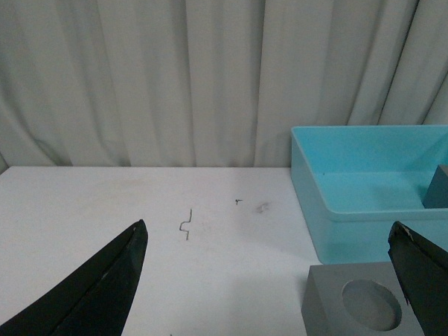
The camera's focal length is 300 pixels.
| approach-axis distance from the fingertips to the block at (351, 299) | 0.096 metres |
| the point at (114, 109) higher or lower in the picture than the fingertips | higher |
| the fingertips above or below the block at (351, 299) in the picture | above |
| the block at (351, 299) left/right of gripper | right |
